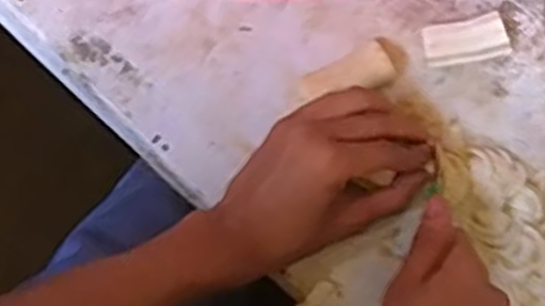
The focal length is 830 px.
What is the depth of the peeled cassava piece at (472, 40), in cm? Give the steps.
Edges: (422, 51), (508, 32)
Real span: about 6.0 cm
Apparent span = sqrt((508 - 422)^2 + (51 - 32)^2) = 88 px
Distance from the camera = focal length * real span / apparent span = 830 * 6.0 / 88 = 56.6 cm
